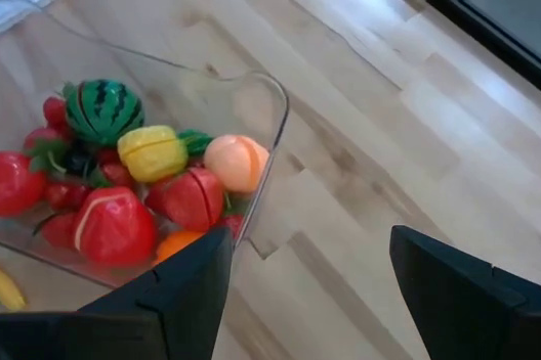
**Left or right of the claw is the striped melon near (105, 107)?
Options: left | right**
left

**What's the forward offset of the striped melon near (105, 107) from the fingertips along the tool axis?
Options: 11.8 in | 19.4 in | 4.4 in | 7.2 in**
7.2 in

